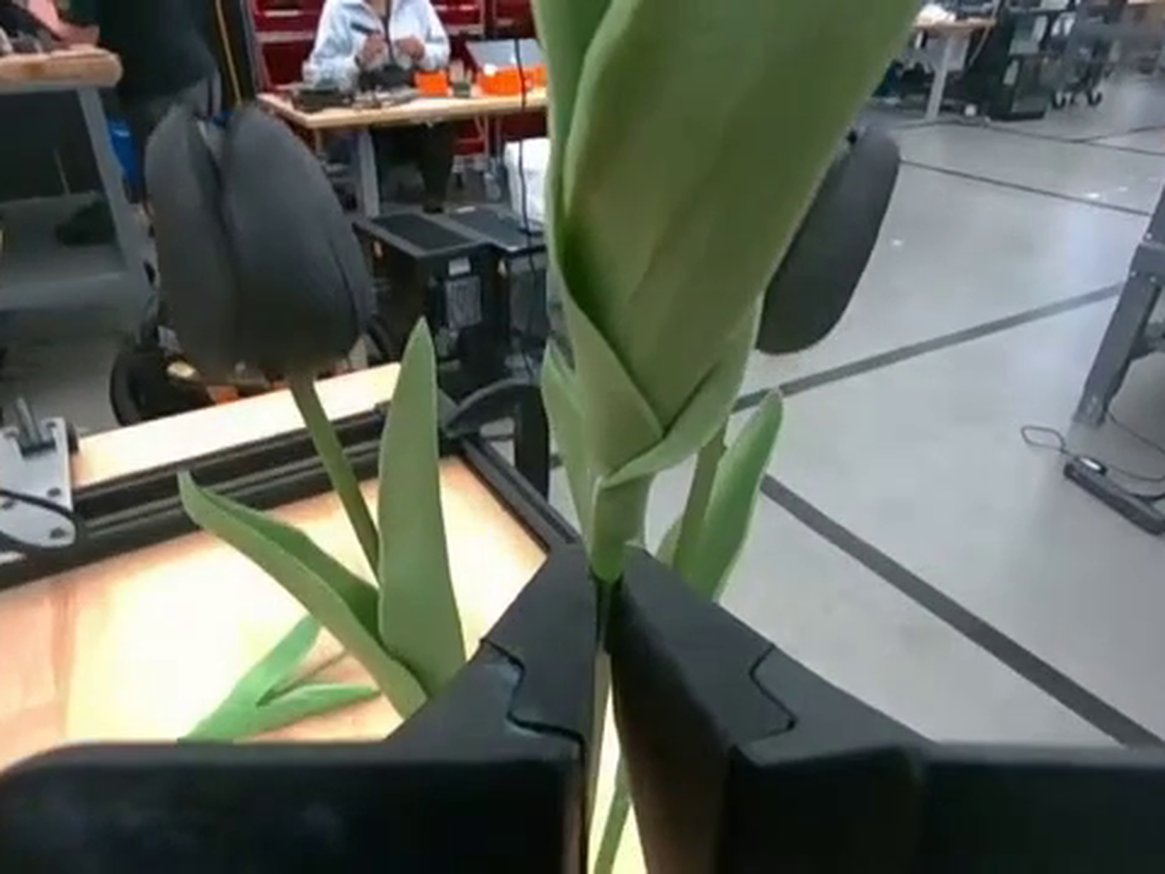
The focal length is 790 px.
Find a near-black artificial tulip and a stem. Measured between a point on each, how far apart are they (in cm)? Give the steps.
Near-black artificial tulip: pixel (265, 275), depth ~ 12.3 cm
Stem: pixel (302, 384), depth ~ 14.0 cm
Offset across the image ~ 1.6 cm
Depth offset = 14.0 - 12.3 = 1.7 cm
Straight-line distance = sqrt(offset across the image**2 + depth offset**2) = sqrt(1.6**2 + 1.7**2) = 2.3 cm
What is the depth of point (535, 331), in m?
2.345
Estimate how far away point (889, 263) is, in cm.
345.2
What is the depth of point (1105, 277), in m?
3.260
